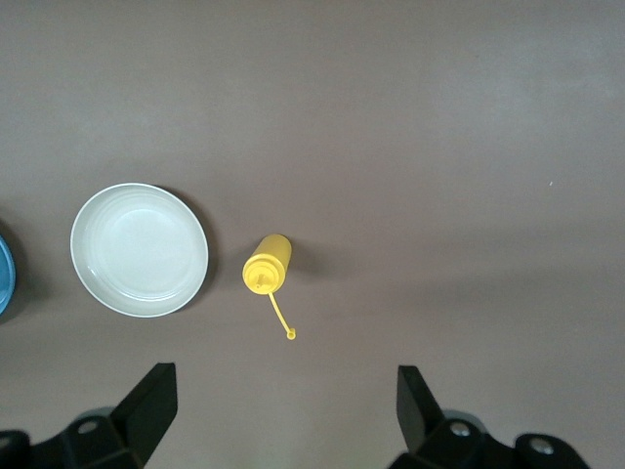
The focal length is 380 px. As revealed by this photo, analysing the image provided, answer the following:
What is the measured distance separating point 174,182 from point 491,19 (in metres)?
0.490

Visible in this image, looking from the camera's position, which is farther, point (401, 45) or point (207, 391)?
point (207, 391)

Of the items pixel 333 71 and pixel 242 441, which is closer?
pixel 333 71

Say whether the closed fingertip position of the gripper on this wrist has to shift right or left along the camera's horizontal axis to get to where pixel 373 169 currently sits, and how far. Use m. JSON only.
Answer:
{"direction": "right", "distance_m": 0.094}

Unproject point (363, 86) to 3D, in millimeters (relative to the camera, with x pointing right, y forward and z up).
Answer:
(67, 517, 206)

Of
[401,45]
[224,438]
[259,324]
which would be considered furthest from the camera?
[224,438]

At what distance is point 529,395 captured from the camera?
609mm

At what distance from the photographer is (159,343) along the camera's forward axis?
59.6cm

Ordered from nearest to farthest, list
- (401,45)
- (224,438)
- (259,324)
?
(401,45), (259,324), (224,438)

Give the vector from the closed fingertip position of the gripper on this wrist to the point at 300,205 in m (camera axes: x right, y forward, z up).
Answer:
(-0.011, 0.386, 0.104)

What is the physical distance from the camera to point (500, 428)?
24.47 inches

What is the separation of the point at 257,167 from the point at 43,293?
390 mm

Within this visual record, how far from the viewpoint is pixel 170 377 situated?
5.72 inches

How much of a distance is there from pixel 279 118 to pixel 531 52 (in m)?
0.354

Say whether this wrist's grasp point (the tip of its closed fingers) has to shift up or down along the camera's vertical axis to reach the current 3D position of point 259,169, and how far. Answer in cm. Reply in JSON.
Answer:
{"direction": "up", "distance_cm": 15.5}

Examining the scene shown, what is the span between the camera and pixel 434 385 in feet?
1.989

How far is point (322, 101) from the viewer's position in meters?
0.521

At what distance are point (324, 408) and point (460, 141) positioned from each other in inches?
18.33

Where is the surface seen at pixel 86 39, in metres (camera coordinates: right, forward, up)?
(-0.310, 0.507, 0.266)

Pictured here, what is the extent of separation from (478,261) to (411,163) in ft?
0.588

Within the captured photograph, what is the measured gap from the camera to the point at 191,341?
0.595 metres

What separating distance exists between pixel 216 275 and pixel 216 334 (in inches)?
3.85

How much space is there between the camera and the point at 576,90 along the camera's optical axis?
0.516 meters

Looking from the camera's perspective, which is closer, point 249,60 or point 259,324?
point 249,60

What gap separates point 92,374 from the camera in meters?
0.608

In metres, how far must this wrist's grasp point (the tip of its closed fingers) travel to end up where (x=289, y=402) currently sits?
0.499

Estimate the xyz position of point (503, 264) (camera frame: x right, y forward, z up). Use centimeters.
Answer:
(28.3, 56.5, -4.2)
